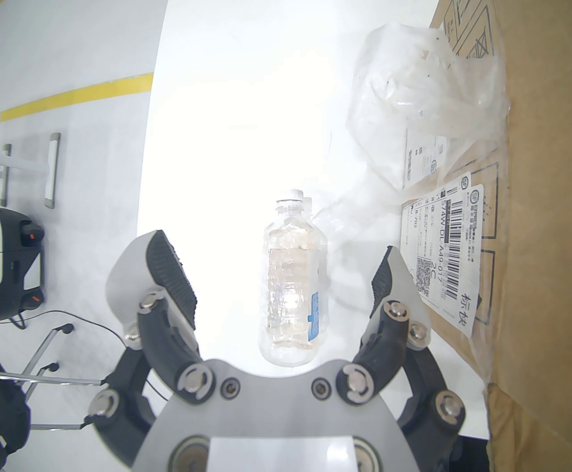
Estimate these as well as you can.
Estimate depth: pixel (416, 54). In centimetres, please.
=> That's 21.9cm.
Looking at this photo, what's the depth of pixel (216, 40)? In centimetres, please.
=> That's 28.5cm.
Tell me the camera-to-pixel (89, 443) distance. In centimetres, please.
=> 121.4cm.
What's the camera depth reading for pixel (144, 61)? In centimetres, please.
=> 103.6cm from the camera.
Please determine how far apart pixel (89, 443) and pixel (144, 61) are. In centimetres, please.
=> About 232.1cm, straight-line.
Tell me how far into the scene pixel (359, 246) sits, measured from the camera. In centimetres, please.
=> Somewhere near 24.2cm.
